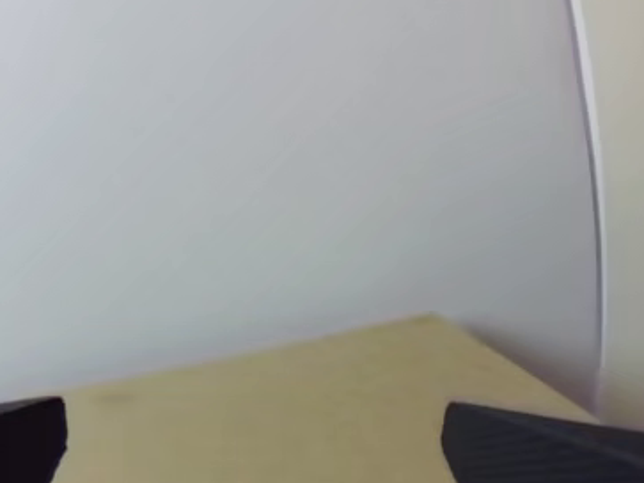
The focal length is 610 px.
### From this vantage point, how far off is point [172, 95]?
I'd estimate 55.4 centimetres.

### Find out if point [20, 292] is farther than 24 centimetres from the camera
Yes

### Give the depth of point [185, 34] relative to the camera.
It's about 54.9 centimetres away.

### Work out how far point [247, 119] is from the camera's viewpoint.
57.7 centimetres, roughly.

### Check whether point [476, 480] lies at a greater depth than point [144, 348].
No

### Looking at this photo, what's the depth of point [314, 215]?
Approximately 61.0 centimetres.

